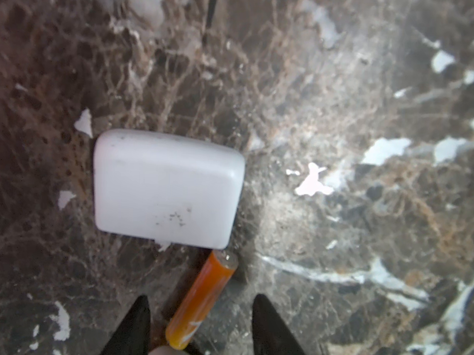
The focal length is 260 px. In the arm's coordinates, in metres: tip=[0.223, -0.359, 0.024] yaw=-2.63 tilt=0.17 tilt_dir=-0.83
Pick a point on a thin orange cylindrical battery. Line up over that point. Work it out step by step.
Thin orange cylindrical battery: at (221, 263)
Going straight down, the gripper lands at: (197, 299)
Error right in the picture ≈ 0.009 m
Error up in the picture ≈ 0.016 m
Picture right, in the arm's axes = (cos(yaw), sin(yaw)) = (cos(-2.63), sin(-2.63)) = (-0.872, -0.490)
Picture up, in the arm's axes = (-sin(yaw), cos(yaw)) = (0.490, -0.872)
Move = error right * picture right + error up * picture up = 0.009 * (-0.872, -0.490) + 0.016 * (0.490, -0.872) = (0.000, -0.018) m
Goal = tip + move = (0.223, -0.359) + (0.000, -0.018) = (0.223, -0.377) m
Distance to move = sqrt(0.000^2 + (-0.018)^2) = 0.018 m
Lined up before the move (within 0.02 m)? 0.018 < 0.02, so yes
